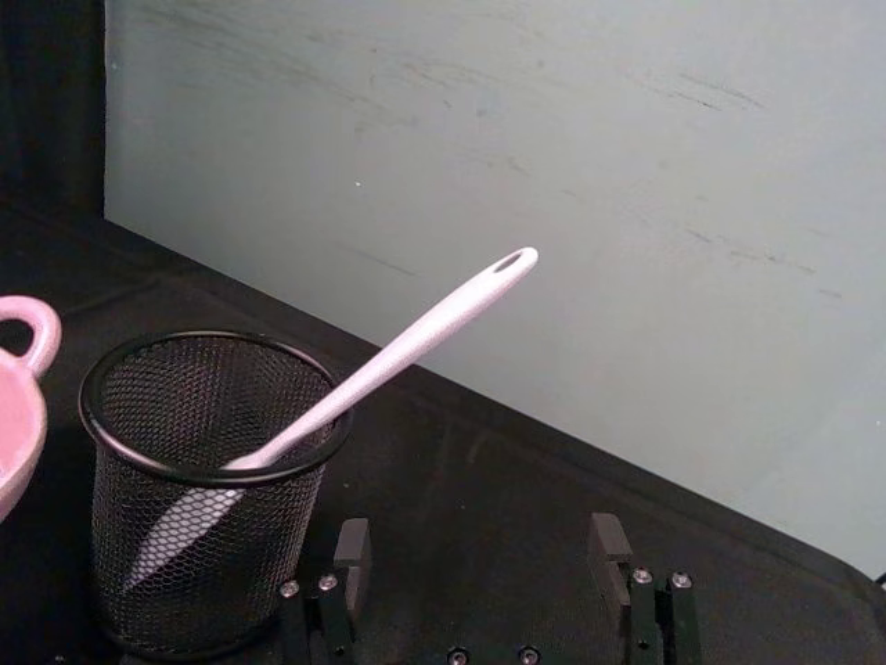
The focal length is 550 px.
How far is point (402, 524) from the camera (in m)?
0.301
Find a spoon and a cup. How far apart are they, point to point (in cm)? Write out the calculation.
Spoon: pixel (417, 342), depth ≈ 19.0 cm
Cup: pixel (209, 556), depth ≈ 17.8 cm
Gap across the image ≈ 9.7 cm
Depth gap = 19.0 - 17.8 = 1.2 cm
Straight-line distance = sqrt(gap across the image^2 + depth gap^2) = sqrt(9.7^2 + 1.2^2) = 9.8 cm
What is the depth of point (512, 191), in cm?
66.6
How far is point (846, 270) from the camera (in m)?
0.588
